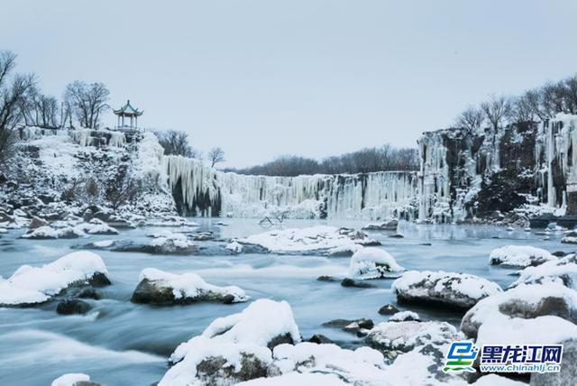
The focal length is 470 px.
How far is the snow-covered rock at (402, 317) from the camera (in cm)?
499.2
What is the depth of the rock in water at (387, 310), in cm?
572.3
